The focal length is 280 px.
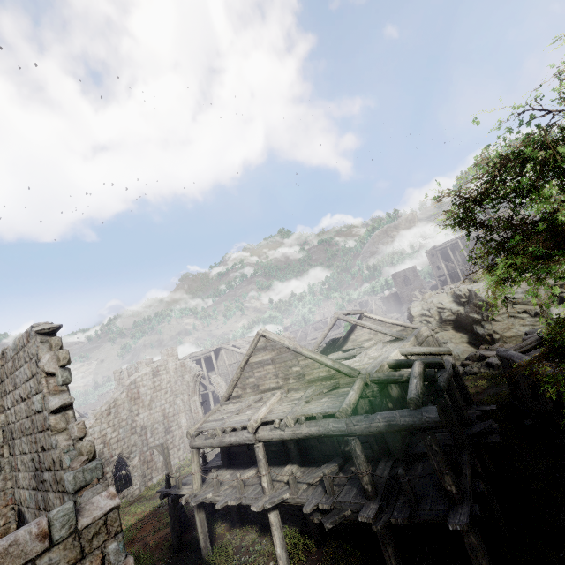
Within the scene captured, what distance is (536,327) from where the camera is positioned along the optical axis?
23.4m

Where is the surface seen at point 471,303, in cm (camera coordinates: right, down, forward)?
(1837, 201, 2741)

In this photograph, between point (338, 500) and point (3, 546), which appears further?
point (338, 500)

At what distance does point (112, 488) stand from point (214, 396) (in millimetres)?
40932

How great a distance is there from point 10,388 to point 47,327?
2966 millimetres

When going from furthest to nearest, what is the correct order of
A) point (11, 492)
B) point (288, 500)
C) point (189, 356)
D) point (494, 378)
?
point (189, 356) > point (494, 378) > point (288, 500) > point (11, 492)

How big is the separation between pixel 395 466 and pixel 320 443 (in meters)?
3.37

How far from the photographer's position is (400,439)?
10625mm

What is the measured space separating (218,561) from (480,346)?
25.0 meters

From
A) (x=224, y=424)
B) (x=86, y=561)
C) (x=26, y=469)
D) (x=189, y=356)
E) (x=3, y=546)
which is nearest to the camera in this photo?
(x=3, y=546)

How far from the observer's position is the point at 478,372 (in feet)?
71.9

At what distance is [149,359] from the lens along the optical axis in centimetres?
3422

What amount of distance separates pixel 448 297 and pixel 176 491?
3027 centimetres

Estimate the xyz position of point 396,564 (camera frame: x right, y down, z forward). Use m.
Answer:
(3.35, 8.27, 8.28)

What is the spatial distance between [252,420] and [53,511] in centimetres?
775

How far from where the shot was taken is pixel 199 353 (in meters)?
42.0

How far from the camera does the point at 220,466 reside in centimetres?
1523

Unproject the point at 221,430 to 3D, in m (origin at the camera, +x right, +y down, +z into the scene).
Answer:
(-2.77, 6.67, 12.74)

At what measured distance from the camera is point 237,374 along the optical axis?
50.5 ft

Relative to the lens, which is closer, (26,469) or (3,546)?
(3,546)

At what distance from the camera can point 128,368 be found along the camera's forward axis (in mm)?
35438

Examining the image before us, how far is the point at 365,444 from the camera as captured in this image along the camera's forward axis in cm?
1228

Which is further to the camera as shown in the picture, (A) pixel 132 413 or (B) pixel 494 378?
(A) pixel 132 413
